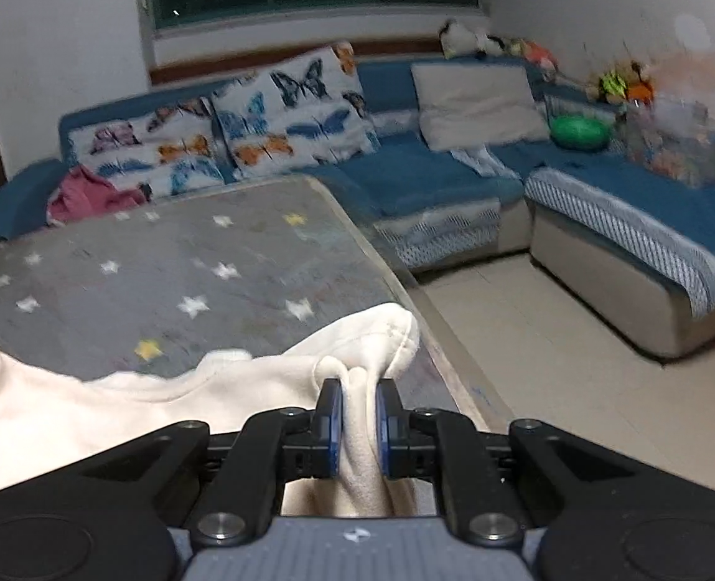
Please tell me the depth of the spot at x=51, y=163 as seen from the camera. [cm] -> Somewhere near 148.5 centimeters.
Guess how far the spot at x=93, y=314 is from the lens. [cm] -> Its depth is about 35.2 centimeters.
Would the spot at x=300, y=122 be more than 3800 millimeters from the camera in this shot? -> no
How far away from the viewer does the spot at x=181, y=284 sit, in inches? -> The depth is 15.1 inches.
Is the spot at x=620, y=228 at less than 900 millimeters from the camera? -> no
